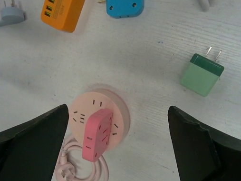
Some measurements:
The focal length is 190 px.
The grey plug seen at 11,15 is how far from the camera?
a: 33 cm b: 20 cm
a: 33 cm
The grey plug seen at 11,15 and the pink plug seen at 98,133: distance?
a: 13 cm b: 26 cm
b: 26 cm
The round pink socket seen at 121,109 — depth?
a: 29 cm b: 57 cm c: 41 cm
a: 29 cm
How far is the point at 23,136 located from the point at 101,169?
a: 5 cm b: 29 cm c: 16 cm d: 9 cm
b: 29 cm
